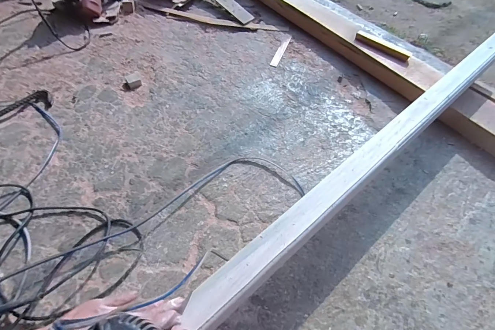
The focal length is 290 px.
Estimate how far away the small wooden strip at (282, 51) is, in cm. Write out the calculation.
Endpoints: (288, 35), (272, 66)
Actual size ≈ 13.1 cm
Size in the image = √((288 − 272)² + (66 − 35)²) = 35 px
Distance = focal length × actual size / size in the image = 290 × 13.1 / 35 = 108.5 cm
